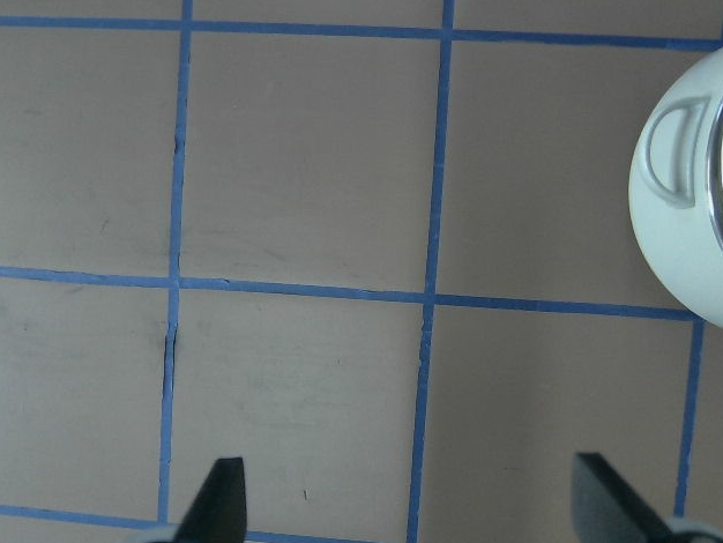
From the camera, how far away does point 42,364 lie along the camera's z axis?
0.518 m

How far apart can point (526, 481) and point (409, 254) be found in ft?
0.767

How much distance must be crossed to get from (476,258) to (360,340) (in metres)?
0.130

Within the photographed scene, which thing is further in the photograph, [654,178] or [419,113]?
[419,113]

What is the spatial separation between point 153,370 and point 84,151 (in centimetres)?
21.7

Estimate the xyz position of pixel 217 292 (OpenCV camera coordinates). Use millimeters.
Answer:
(-135, 20, 503)

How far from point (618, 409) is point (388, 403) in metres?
0.207

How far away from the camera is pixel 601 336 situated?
1.571ft

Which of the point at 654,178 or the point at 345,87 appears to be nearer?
the point at 654,178

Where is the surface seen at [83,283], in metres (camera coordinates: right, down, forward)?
(-0.266, 0.012, 0.512)

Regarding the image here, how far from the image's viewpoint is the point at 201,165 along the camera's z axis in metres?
0.500

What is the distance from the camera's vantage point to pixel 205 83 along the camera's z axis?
496mm

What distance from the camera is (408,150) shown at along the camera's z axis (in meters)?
0.485

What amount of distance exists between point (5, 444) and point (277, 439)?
273 millimetres

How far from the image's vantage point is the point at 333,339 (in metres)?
0.497

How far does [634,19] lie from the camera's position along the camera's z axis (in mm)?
467

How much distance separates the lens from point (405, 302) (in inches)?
19.31

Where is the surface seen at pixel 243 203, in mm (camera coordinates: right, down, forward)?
(-110, -63, 498)

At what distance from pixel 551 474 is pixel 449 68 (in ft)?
1.246

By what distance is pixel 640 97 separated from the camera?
46.9 cm
